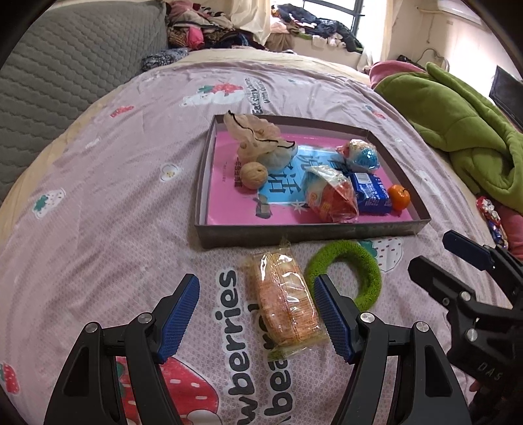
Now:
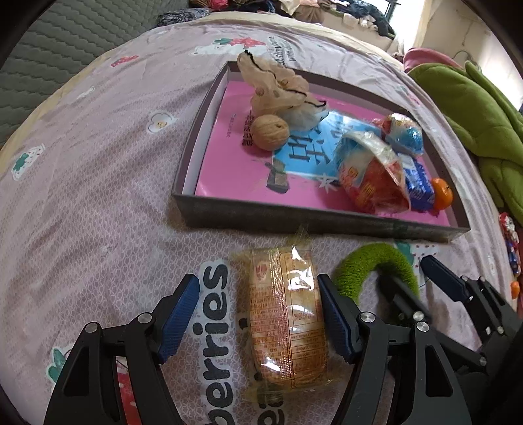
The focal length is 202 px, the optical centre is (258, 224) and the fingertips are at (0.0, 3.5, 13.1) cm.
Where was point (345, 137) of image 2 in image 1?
[307, 171]
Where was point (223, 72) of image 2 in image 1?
[212, 126]
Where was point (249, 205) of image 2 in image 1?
[246, 228]
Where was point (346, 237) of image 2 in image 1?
[316, 242]
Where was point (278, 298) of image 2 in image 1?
[276, 281]
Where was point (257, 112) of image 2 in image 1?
[242, 160]
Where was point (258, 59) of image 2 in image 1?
[239, 118]
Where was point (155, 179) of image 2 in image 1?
[174, 217]
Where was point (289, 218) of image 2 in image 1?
[274, 233]
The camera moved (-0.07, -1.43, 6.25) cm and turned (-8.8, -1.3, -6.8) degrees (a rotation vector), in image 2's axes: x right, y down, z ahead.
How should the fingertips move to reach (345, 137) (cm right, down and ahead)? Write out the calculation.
In image 1: (307, 171)
Lens distortion: too large to triangulate
Depth: about 13.4 cm
Right of the camera: about 6.7 cm
Down from the camera: about -6.6 cm
From the fingertips = (right, down, depth) - fingertips = (6.7, -6.6, 13.4) - (0.0, 3.5, 13.1) = (6.7, -10.1, 0.3) cm
Would the fingertips close on that exact spot? no
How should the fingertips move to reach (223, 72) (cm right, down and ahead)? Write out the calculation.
In image 1: (212, 126)
Lens distortion: too large to triangulate
Depth: about 19.6 cm
Right of the camera: about -4.3 cm
Down from the camera: about -18.8 cm
From the fingertips = (right, down, depth) - fingertips = (-4.3, -18.8, 19.6) - (0.0, 3.5, 13.1) = (-4.3, -22.3, 6.5) cm
Would the fingertips close on that exact spot? no
